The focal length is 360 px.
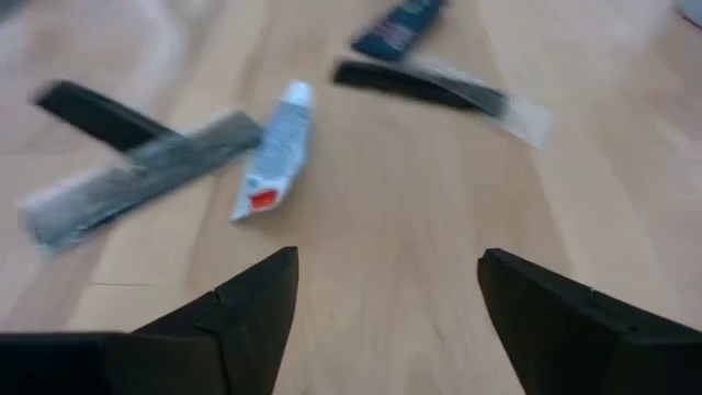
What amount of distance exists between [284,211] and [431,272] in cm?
8.5

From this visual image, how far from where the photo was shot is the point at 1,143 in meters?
0.22

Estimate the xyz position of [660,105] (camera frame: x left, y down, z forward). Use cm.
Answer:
(-22.8, -7.0, 26.1)

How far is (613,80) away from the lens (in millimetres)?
279

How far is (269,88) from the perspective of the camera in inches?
10.37

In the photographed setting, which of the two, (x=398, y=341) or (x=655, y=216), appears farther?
(x=655, y=216)

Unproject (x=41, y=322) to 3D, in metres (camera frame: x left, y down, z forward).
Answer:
(0.139, 0.054, 0.157)

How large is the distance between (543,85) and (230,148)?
0.775 feet

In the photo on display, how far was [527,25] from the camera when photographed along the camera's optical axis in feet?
1.08

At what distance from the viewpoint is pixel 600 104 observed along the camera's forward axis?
26.0cm

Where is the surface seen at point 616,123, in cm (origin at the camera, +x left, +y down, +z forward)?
(-18.6, -5.4, 24.8)

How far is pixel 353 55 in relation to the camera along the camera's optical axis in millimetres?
292

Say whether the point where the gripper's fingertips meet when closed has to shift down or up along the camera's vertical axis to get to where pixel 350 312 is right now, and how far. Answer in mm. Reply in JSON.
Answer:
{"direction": "down", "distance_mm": 33}

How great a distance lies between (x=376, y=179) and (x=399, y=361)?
0.333ft

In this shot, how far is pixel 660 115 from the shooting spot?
0.25 metres

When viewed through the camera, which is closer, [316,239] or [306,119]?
[316,239]

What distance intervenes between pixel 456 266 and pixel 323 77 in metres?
0.18

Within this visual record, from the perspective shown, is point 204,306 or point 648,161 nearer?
point 204,306

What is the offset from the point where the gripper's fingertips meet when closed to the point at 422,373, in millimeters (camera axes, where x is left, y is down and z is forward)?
(-19, 54, 39)

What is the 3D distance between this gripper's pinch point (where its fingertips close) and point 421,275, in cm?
7.2

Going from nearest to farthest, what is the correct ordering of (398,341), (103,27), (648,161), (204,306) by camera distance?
(204,306) < (398,341) < (648,161) < (103,27)

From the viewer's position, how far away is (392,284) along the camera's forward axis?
0.564 feet

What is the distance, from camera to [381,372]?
148 millimetres

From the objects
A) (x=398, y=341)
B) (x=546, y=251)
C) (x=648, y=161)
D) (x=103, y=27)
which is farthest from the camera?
(x=103, y=27)

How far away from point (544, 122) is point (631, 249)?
10.2 centimetres

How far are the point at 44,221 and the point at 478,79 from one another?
0.972 ft

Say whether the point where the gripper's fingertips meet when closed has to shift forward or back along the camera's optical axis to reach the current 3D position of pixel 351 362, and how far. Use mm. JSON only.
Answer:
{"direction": "forward", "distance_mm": 41}
